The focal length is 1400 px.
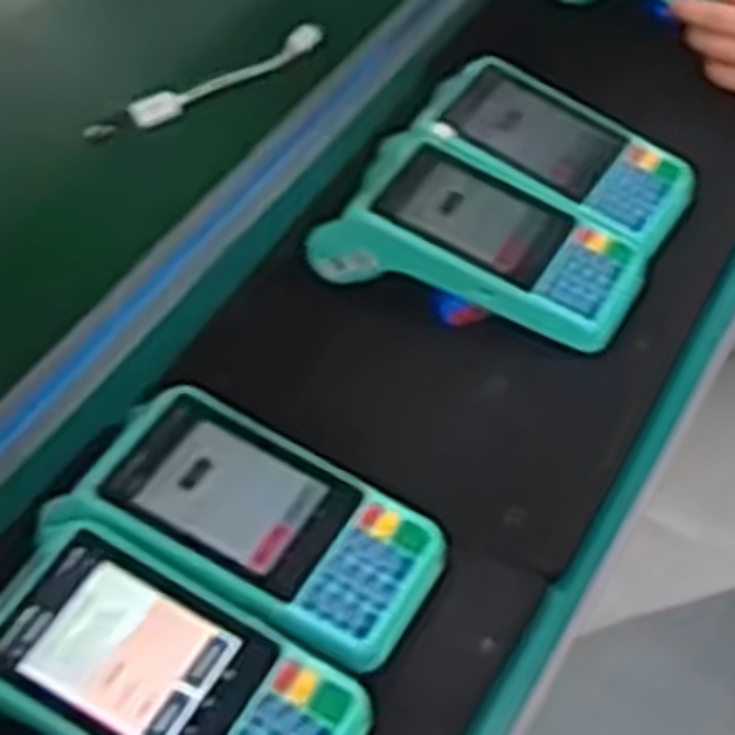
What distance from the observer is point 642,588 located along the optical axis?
1.146 metres

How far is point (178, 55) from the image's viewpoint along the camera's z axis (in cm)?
139.9

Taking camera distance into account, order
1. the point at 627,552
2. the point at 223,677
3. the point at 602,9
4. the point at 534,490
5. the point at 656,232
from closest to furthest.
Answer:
the point at 223,677 → the point at 534,490 → the point at 656,232 → the point at 602,9 → the point at 627,552

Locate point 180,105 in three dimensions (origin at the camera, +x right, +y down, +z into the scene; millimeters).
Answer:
(-127, -180, 974)

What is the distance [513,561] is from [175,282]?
11.73 inches

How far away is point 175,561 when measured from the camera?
2.021ft

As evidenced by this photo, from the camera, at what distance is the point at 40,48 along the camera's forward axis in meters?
1.311

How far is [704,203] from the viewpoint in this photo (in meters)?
0.814

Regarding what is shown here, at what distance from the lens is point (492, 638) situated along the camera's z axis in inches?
24.56

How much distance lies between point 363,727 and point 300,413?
19.7 centimetres

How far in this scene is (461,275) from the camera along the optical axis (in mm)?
743

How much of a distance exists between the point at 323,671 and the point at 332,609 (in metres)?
0.036

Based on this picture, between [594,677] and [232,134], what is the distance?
723mm

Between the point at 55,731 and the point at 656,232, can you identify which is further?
the point at 656,232

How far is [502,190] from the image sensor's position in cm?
76.9

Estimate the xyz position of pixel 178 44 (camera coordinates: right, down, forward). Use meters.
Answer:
(-0.183, -0.317, 1.392)

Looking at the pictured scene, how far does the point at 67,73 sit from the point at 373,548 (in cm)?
84.3

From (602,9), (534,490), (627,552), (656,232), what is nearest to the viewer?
(534,490)

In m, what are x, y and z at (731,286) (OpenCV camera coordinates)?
(0.204, -0.045, 0.765)

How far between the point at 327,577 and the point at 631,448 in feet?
0.562

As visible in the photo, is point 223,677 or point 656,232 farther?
point 656,232

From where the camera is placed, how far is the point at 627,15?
0.962 meters
